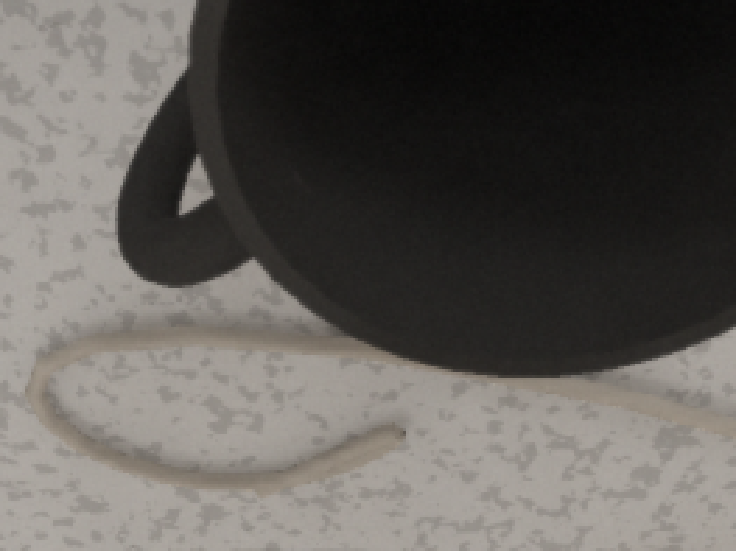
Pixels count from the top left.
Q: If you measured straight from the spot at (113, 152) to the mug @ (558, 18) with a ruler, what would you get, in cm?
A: 10.2 cm
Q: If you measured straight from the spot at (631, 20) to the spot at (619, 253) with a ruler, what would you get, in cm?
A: 5.8 cm
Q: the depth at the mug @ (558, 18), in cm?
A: 19.9 cm
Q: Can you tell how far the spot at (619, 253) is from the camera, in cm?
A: 14.2 cm
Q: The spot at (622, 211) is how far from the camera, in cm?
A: 14.9 cm
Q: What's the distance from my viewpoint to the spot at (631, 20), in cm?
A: 18.3 cm
